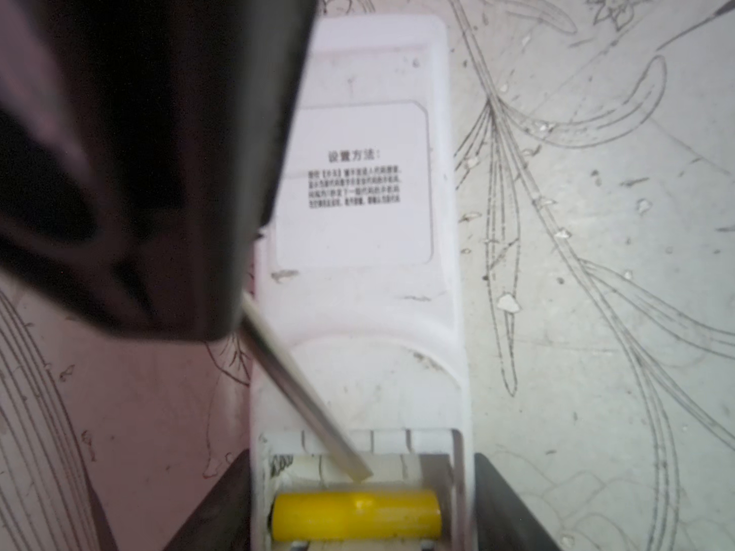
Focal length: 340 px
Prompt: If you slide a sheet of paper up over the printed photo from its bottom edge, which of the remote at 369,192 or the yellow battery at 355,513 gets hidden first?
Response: the yellow battery

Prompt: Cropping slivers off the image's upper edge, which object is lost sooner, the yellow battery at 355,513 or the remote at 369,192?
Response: the remote

